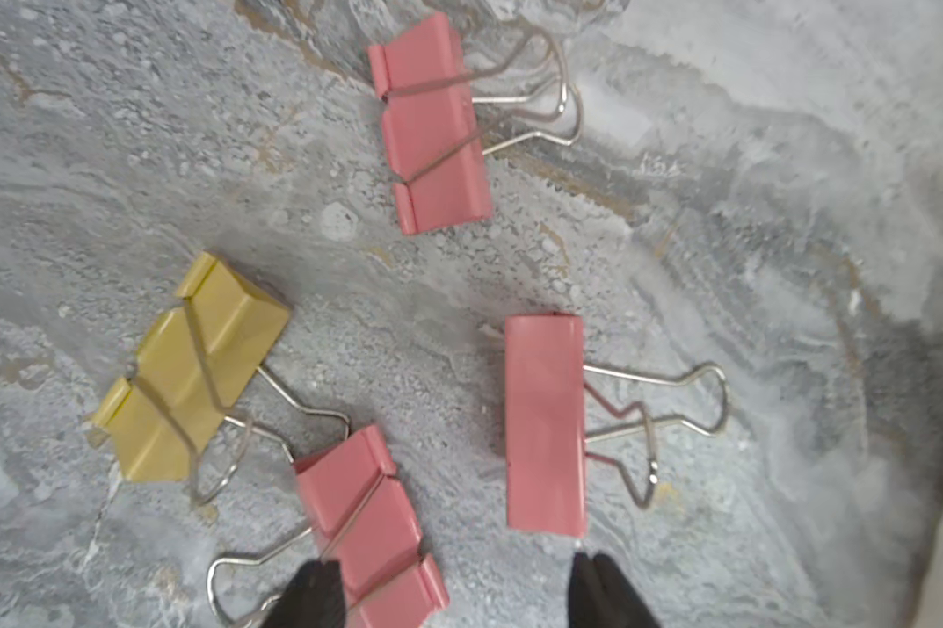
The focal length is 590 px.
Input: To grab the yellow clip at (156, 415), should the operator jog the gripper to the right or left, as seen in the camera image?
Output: left
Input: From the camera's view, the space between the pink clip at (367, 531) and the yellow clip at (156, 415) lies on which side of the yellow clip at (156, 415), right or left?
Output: right
